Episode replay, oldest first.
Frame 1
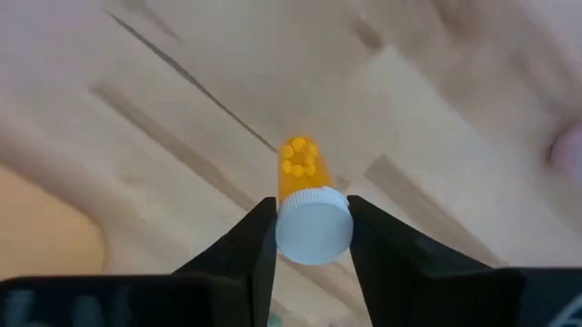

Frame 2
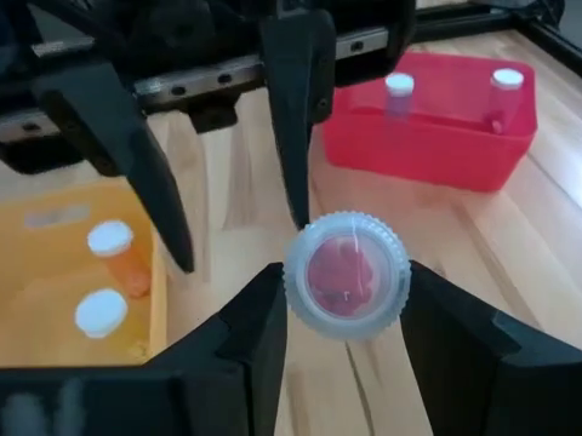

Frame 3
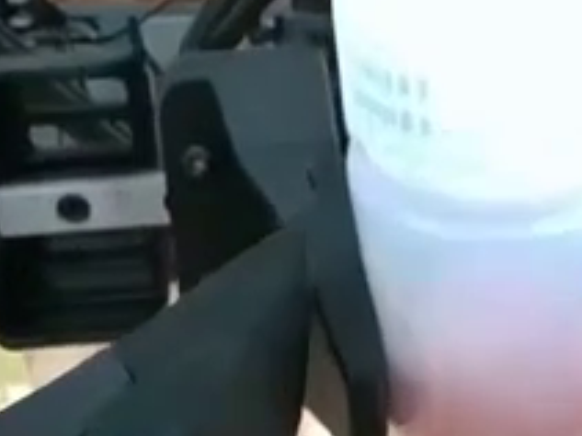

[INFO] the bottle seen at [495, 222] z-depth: 86 millimetres
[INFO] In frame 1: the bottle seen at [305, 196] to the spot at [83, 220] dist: 182 millimetres
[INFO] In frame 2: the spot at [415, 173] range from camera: 354 millimetres
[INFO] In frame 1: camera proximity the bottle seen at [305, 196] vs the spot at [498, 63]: The bottle seen at [305, 196]
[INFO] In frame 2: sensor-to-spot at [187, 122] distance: 463 millimetres
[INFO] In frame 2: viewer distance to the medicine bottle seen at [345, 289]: 95 millimetres
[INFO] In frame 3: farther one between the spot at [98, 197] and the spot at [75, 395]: The spot at [98, 197]
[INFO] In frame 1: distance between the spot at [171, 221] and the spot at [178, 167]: 41 millimetres
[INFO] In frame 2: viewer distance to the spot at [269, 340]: 73 millimetres
